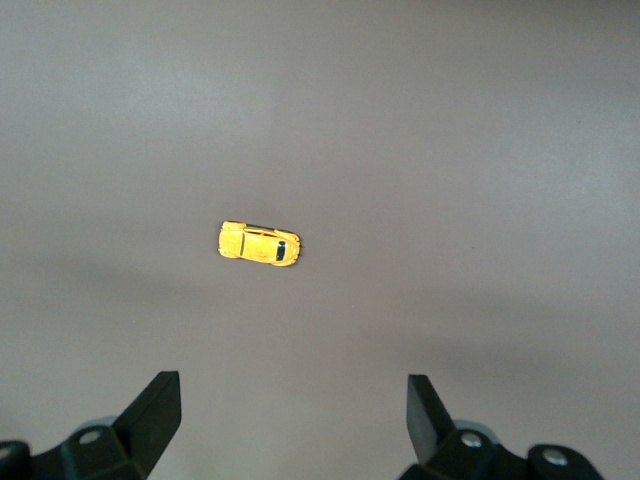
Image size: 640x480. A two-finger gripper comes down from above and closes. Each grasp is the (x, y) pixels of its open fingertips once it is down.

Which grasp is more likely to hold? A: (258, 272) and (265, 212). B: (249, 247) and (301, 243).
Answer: A

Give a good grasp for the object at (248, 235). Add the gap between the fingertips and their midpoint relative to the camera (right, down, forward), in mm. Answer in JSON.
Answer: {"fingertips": [[258, 264], [263, 220]], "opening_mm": 61, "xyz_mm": [-82, 1, 515]}

